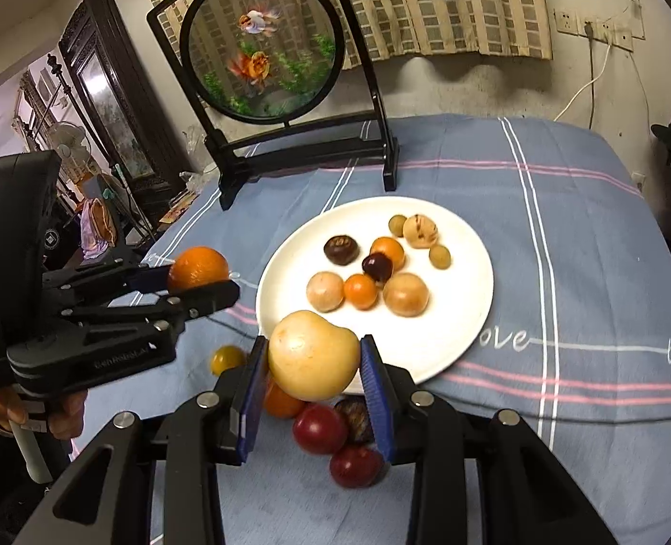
how far the surface at (435, 66) from the surface at (528, 290)
A) 59.4 cm
B) 91.9 cm
B
Can you tell me whether the surface at (116, 223) or the surface at (225, 232) is closer to the camera?
A) the surface at (225, 232)
B) the surface at (116, 223)
A
I want to know how far the surface at (435, 66) is from the camera.
A) 38.4 cm
B) 9.0 cm
C) 18.5 cm
D) 79.5 cm
D
does the surface at (281, 380) sit further than 5 cm away from the lens
A) No
B) Yes
B
Along the viewing direction, how far away is the surface at (314, 96)?
A) 365.6 cm
B) 177.7 cm
C) 42.0 cm
D) 86.3 cm
C
How far away does the surface at (528, 290) sit from the point where this was shot?
A) 25.6 cm
B) 44.0 cm
A
